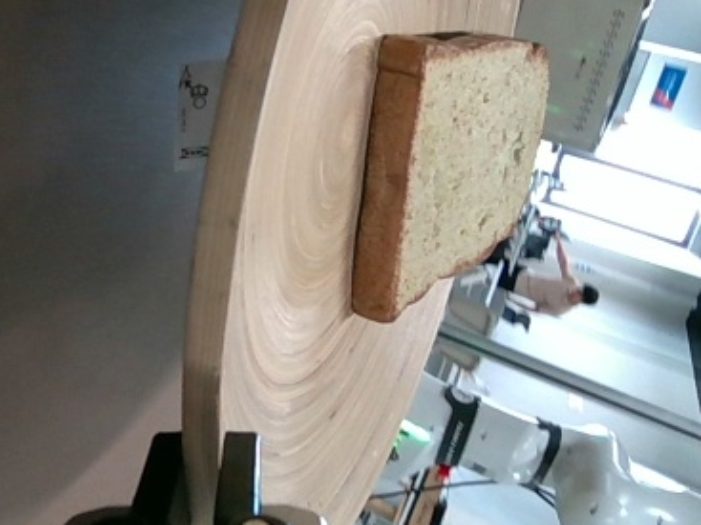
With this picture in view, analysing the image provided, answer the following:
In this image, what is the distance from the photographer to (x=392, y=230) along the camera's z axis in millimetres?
257

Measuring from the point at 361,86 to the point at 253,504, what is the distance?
0.456 feet

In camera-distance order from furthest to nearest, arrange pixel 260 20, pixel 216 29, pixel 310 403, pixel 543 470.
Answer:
pixel 543 470, pixel 216 29, pixel 310 403, pixel 260 20

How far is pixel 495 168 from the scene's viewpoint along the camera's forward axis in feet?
1.03

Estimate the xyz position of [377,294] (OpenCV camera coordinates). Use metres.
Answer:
(0.009, 0.011, 0.267)

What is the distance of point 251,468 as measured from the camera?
14.7cm

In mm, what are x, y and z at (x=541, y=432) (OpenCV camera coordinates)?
(297, 266, 1248)

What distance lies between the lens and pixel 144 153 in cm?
25.8

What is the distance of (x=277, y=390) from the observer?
0.22 m

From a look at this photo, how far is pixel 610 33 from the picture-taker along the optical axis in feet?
3.44

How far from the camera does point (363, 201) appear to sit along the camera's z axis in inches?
10.07

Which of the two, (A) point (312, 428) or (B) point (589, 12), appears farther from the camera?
(B) point (589, 12)

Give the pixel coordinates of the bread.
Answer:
[446, 172]

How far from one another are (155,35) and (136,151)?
0.04 m

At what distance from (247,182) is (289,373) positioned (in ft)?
0.37

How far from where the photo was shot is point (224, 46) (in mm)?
288

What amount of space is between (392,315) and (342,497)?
0.07m

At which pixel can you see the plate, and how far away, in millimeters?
(295,168), 197 millimeters

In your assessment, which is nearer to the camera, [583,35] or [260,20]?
[260,20]
